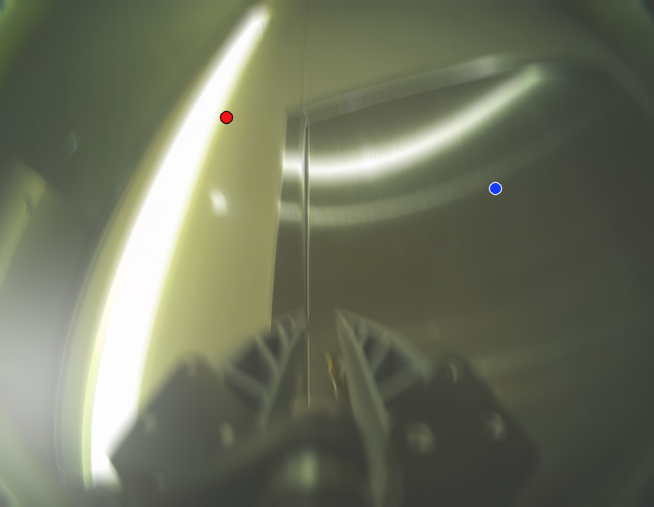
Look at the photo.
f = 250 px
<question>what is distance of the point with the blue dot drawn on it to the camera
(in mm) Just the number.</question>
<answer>140</answer>
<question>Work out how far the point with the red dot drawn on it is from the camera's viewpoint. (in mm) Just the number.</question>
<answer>353</answer>
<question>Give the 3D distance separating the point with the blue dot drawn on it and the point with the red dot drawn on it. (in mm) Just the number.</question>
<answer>366</answer>
